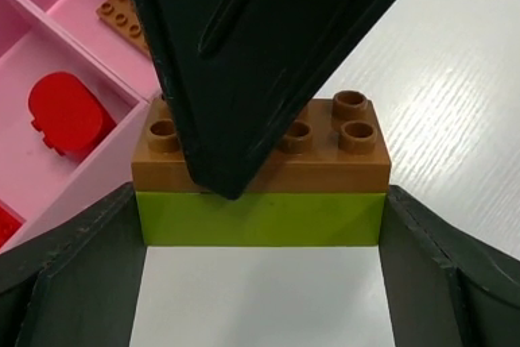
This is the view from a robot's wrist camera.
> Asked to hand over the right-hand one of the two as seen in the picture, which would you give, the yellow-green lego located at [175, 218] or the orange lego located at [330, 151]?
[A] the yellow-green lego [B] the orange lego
B
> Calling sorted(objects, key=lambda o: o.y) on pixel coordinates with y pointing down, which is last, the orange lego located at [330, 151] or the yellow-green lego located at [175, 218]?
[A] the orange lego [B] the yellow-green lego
B
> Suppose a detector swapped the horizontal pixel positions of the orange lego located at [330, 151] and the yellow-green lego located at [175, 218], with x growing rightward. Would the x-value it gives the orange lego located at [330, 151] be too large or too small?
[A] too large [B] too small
B
